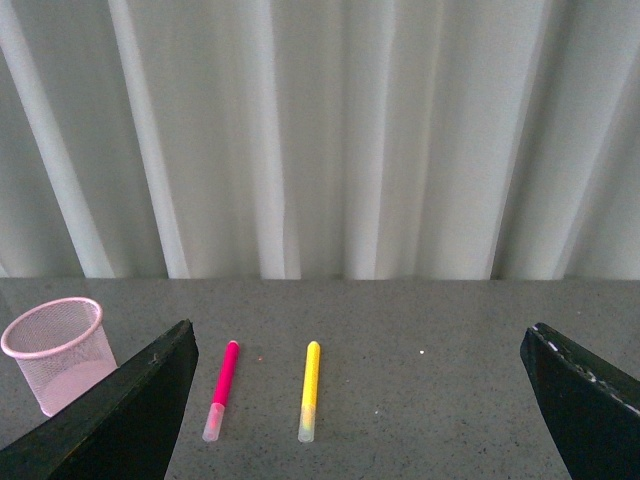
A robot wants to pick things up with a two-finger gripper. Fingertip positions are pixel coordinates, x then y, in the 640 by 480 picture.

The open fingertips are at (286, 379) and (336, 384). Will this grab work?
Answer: Yes

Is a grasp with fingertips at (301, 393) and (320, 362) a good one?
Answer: No

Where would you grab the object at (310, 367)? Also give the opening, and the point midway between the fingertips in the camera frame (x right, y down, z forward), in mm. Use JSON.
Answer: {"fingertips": [[295, 382], [326, 383]], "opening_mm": 35, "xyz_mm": [-11, 158, 456]}

